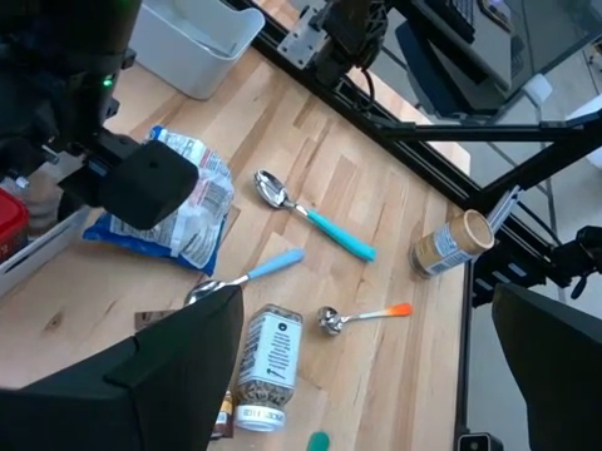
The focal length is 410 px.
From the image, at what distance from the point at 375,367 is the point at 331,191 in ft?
0.807

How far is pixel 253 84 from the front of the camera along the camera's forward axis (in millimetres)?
600

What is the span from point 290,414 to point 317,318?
108 millimetres

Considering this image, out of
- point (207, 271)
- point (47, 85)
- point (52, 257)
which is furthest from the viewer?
point (207, 271)

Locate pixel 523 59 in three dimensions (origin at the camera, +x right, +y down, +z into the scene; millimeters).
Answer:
(951, -711, 1659)

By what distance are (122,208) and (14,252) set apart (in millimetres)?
97

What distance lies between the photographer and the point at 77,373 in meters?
0.064

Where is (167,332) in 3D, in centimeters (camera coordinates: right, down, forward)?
(-2.5, 2.0, 7.9)

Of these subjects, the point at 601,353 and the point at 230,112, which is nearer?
the point at 601,353

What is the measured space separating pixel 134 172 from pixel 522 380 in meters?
0.243

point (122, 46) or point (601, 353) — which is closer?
point (601, 353)

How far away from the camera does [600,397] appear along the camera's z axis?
6.6cm

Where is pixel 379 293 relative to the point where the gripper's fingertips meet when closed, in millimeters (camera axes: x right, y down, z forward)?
(86, 71, 426)

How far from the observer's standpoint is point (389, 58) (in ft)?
8.236

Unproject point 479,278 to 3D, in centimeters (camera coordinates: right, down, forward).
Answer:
(38.5, 11.5, 84.4)

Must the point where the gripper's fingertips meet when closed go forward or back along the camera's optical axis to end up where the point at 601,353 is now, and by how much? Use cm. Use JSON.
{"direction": "back", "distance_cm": 4.3}

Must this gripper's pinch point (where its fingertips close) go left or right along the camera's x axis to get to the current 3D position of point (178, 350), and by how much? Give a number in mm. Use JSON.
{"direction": "left", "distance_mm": 41}

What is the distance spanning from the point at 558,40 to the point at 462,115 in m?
0.540

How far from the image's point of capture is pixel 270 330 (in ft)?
1.266

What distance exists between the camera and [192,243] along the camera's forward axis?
1.285ft

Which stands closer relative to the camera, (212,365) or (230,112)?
(212,365)

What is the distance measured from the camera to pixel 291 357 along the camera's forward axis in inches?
15.05

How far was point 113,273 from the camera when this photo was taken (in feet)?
1.253

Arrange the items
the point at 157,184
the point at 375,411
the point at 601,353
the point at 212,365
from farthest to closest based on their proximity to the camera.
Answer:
the point at 375,411 > the point at 157,184 > the point at 212,365 > the point at 601,353

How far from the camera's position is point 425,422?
476mm

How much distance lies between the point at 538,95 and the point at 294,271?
60.40 inches

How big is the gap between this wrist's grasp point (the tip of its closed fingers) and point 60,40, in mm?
204
